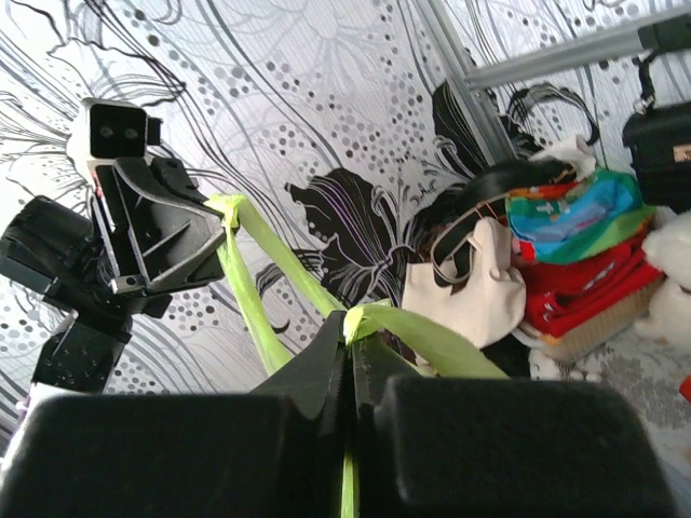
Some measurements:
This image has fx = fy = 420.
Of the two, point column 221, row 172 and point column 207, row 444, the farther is point column 221, row 172.
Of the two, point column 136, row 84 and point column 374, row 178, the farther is point column 374, row 178.
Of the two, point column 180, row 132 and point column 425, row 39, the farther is point column 425, row 39.
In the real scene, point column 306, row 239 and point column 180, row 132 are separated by 29 cm, point to point.
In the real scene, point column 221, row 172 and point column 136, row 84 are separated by 18 cm, point to point.
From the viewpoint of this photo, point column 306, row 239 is 83 cm away.
